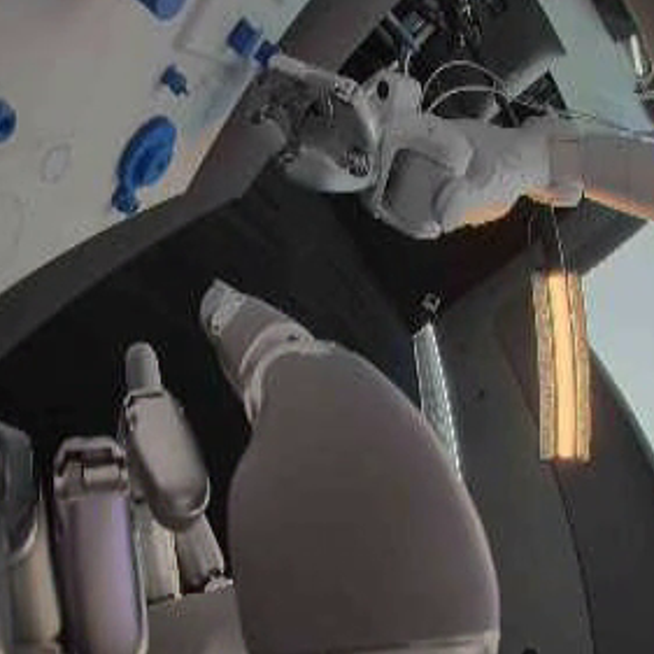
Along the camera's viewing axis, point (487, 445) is 69.4 in out.
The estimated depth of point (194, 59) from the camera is 8.2 in.
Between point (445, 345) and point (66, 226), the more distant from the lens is point (445, 345).
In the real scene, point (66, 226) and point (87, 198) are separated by 1.0 in, point to point.
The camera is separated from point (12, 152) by 4.0 in.
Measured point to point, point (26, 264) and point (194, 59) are 7.2 in apart.
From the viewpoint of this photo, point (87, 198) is 7.8 in away.
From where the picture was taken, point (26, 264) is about 6.4 in away.
